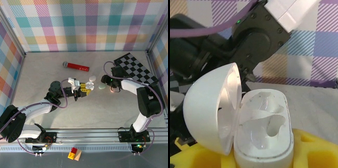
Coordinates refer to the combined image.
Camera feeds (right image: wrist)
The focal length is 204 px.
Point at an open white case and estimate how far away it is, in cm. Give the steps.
Location: (265, 148)
Endpoints: (197, 80), (291, 161)
Size in the image = sqrt((291 - 197)^2 + (161 - 80)^2) = 124 px
True size ≈ 4.2 cm
Distance from the camera = focal length * true size / size in the image = 204 * 4.2 / 124 = 6.9 cm
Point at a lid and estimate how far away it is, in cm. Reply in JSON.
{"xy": [212, 109], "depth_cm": 6.1}
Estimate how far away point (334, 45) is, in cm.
67.4
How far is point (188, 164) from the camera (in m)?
0.063
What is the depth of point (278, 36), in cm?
25.0
